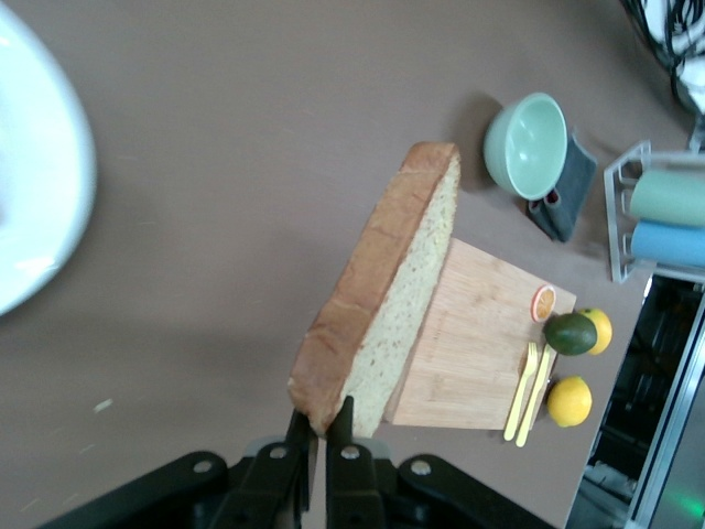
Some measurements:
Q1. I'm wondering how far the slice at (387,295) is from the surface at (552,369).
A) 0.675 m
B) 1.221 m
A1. A

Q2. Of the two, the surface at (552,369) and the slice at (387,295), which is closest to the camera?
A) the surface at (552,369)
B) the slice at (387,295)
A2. B

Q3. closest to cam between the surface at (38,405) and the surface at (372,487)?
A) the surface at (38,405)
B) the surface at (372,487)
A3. B

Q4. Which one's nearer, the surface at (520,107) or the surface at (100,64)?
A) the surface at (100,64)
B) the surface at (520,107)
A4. A

